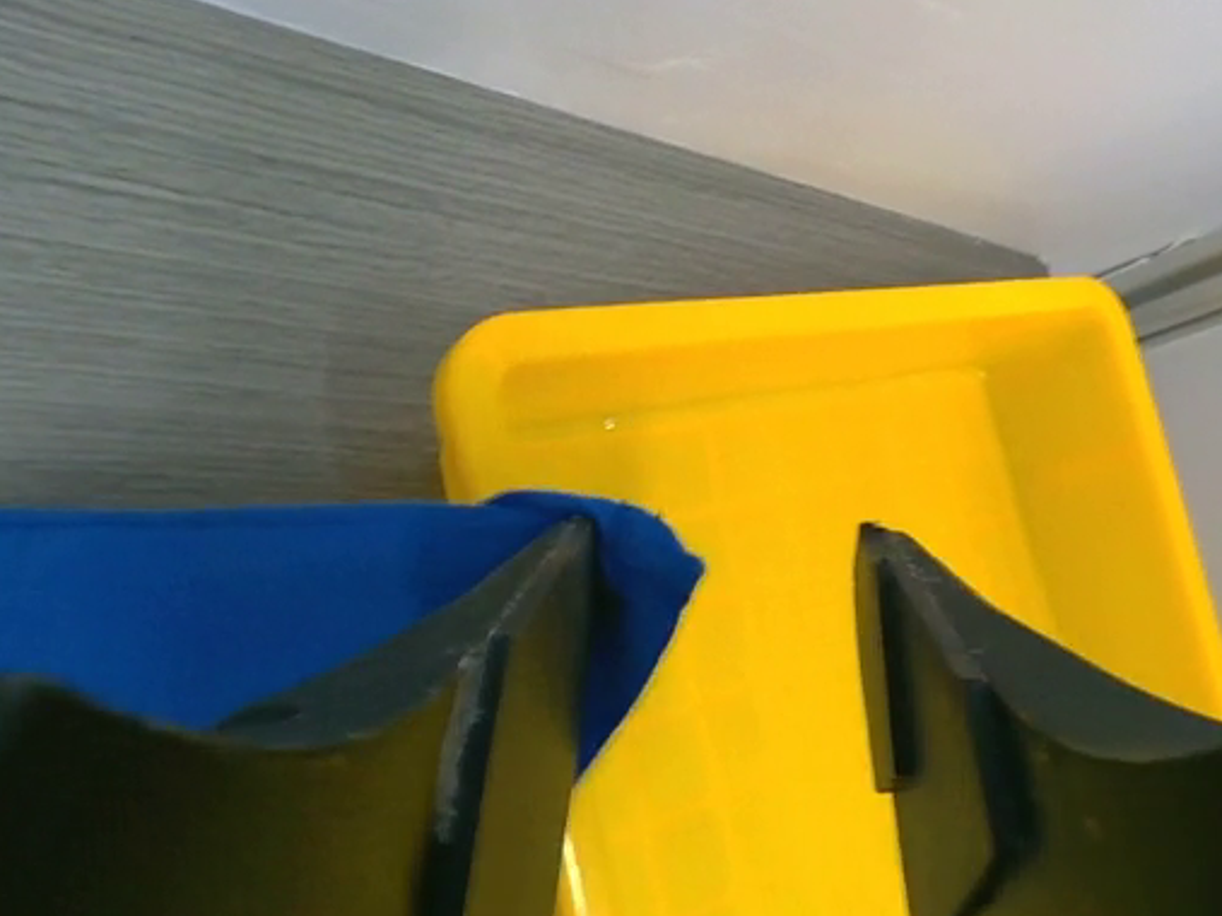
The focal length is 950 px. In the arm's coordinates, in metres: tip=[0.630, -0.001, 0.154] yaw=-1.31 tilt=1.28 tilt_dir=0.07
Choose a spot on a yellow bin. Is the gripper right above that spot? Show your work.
Yellow bin: pixel (977, 418)
Going straight down, the gripper lands at: (484, 643)
Error right in the picture ≈ 0.184 m
Error up in the picture ≈ 0.101 m
Picture right, in the arm's axes = (cos(yaw), sin(yaw)) = (cos(-1.31), sin(-1.31)) = (0.258, -0.966)
Picture up, in the arm's axes = (-sin(yaw), cos(yaw)) = (0.966, 0.258)
Move = error right × picture right + error up × picture up = 0.184 × (0.258, -0.966) + 0.101 × (0.966, 0.258) = (0.145, -0.152) m
Target = tip + move = (0.630, -0.001) + (0.145, -0.152) = (0.775, -0.153) m
Distance to move = √(0.145² + (-0.152)²) = 0.210 m
Lined up (within 0.02 m)? 0.210 ≥ 0.02, so no
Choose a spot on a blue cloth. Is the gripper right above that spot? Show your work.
Blue cloth: pixel (179, 615)
Going straight down, the gripper lands at: (484, 643)
Error right in the picture ≈ -0.072 m
Error up in the picture ≈ -0.003 m
Picture right, in the arm's axes = (cos(yaw), sin(yaw)) = (cos(-1.31), sin(-1.31)) = (0.258, -0.966)
Picture up, in the arm's axes = (-sin(yaw), cos(yaw)) = (0.966, 0.258)
Move = error right × picture right + error up × picture up = -0.072 × (0.258, -0.966) + (-0.003) × (0.966, 0.258) = (-0.021, 0.069) m
Target = tip + move = (0.630, -0.001) + (-0.021, 0.069) = (0.609, 0.068) m
Distance to move = √((-0.021)² + 0.069²) = 0.072 m
Lined up (within 0.02 m)? 0.072 ≥ 0.02, so no
